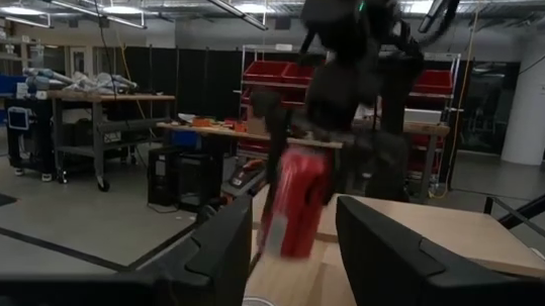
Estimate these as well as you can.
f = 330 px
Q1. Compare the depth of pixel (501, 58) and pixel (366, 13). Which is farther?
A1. Pixel (501, 58), it's more distant.

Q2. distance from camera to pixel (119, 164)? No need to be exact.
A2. It's about 4.3 metres away.

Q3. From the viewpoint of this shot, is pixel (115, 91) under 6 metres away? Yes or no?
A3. yes

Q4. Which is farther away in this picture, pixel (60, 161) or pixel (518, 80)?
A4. Pixel (518, 80).

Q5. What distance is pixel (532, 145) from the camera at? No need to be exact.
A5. 4.6 metres or so.

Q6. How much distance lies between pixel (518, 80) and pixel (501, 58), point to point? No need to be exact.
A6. roughly 0.4 metres

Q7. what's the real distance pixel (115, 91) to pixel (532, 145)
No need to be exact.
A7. Approximately 5.5 metres.

